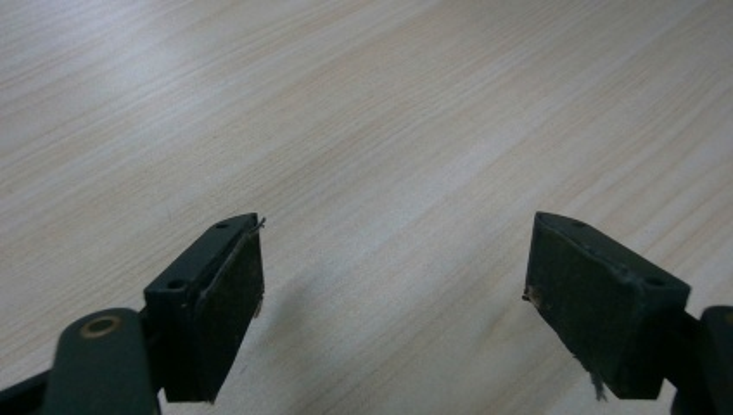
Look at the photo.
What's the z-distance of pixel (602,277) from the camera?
69 mm.
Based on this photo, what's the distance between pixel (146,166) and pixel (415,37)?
127 mm.
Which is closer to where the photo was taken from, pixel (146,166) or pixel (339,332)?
Pixel (339,332).
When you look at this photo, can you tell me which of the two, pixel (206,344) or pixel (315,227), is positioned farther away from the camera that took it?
Pixel (315,227).
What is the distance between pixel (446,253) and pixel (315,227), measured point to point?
44 mm.
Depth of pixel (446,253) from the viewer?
121 mm.
